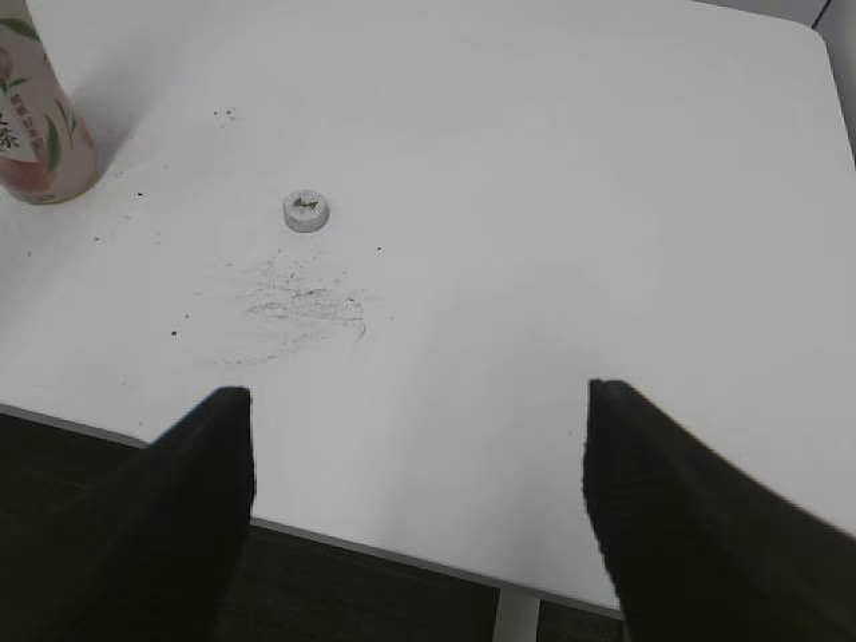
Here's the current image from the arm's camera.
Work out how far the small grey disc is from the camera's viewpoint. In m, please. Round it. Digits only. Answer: 0.45
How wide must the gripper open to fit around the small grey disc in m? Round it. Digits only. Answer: 0.03
